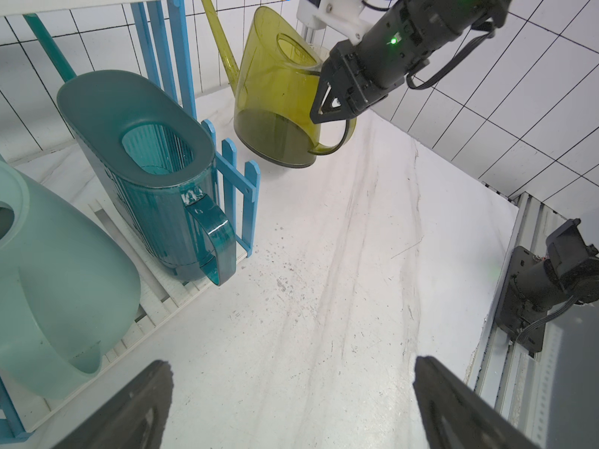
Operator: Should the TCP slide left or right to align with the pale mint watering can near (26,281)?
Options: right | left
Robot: left
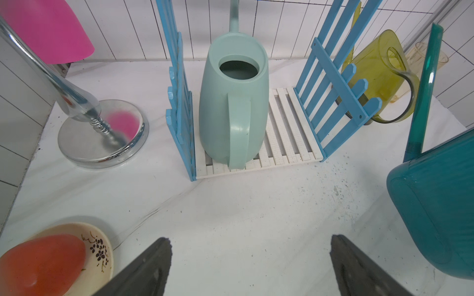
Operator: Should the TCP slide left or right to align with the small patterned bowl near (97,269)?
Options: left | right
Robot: left
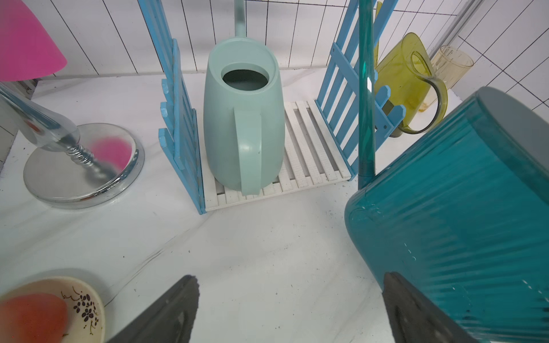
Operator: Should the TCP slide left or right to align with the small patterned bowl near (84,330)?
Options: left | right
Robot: left
